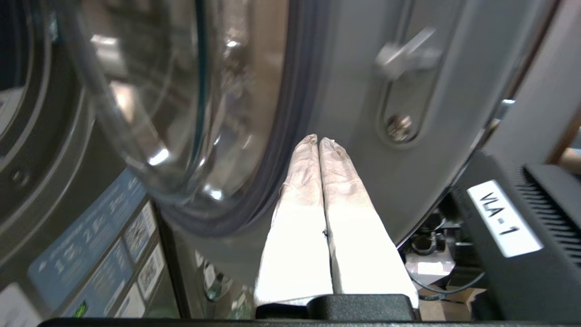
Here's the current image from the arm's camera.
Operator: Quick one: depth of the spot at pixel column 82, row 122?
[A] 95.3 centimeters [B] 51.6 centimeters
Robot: B
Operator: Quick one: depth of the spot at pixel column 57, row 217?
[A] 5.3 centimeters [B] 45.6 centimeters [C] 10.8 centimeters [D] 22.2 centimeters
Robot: B
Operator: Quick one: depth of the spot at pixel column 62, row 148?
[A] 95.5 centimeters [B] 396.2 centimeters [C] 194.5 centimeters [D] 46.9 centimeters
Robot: D
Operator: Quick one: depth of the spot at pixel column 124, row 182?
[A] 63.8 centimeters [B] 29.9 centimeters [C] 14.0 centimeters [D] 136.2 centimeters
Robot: A
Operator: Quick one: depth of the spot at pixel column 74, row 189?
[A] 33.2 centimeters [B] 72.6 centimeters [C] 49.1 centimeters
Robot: C
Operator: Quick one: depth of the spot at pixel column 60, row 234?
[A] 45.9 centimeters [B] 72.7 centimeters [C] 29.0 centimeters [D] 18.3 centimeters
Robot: A
